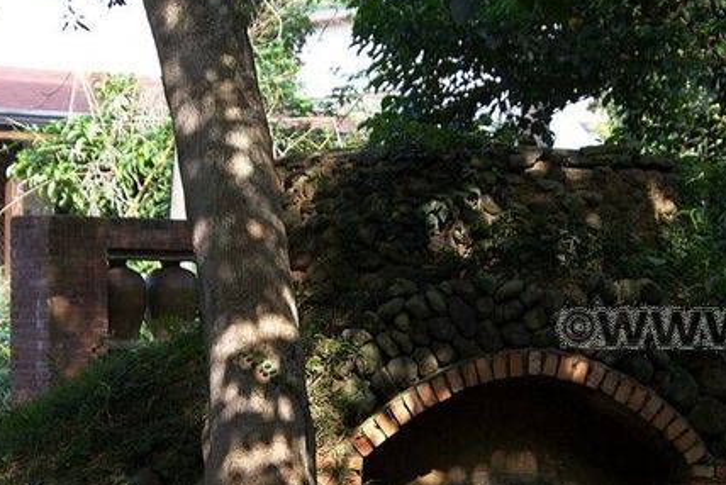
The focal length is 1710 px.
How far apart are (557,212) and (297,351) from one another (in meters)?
3.27

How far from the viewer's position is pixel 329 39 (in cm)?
2223

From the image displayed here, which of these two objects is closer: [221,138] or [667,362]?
[221,138]

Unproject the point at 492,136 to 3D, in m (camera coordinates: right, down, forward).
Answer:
(0.89, -0.73, 11.78)

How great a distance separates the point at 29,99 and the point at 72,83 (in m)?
0.53

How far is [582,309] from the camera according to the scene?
9525mm

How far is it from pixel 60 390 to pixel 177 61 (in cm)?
340

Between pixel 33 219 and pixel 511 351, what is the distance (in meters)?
3.39

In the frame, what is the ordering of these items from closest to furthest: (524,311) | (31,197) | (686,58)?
(524,311)
(686,58)
(31,197)

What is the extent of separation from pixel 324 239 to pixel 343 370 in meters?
0.92

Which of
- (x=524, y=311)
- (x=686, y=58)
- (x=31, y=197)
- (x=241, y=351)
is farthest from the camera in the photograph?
(x=31, y=197)

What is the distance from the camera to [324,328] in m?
9.44

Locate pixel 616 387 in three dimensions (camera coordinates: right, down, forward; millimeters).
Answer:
(1402, 801, 9376)

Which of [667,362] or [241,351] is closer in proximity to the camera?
[241,351]

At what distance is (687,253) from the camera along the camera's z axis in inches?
396

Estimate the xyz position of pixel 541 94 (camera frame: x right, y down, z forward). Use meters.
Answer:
(1.35, -1.12, 12.91)

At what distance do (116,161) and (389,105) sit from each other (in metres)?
5.05

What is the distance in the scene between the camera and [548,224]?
9995 millimetres

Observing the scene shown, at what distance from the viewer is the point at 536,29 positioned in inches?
487

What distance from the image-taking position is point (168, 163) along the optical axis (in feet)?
59.0

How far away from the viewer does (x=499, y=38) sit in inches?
489

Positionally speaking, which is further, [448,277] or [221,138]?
[448,277]

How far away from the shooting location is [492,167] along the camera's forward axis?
10073 millimetres
